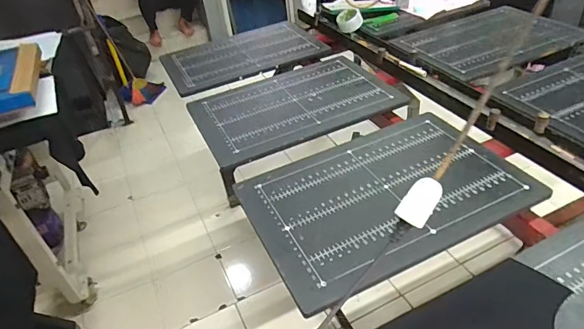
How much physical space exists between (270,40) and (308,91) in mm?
566

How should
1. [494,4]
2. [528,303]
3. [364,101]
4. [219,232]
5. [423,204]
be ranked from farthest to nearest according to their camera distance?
[219,232]
[494,4]
[364,101]
[528,303]
[423,204]

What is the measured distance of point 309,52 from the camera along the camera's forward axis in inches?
67.26

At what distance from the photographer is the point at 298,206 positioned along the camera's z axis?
94.2 cm

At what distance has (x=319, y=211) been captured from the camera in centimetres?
92.1

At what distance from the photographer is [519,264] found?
761mm

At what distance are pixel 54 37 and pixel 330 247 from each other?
5.084ft

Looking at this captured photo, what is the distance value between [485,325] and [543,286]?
12.3 cm

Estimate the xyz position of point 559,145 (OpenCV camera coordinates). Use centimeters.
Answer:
(65.8, -4.7, 101.3)

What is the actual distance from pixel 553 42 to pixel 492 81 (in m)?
0.430

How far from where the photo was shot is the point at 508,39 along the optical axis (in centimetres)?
158.2

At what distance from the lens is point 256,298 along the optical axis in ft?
5.699

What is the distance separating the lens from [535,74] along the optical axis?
4.379 ft

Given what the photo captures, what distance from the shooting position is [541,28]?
1660 millimetres

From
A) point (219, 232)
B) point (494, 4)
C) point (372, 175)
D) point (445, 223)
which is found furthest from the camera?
point (219, 232)

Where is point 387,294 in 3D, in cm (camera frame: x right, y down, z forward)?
(40.8, 55.7, 176.6)

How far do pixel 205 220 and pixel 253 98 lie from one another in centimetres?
115.7

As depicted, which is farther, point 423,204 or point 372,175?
point 372,175

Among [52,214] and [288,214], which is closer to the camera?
[288,214]

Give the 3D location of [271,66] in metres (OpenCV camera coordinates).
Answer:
(-0.082, -0.391, 1.641)

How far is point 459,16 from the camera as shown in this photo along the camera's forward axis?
1.855 meters

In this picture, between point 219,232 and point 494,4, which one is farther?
point 219,232

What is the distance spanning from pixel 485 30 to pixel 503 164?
904 mm
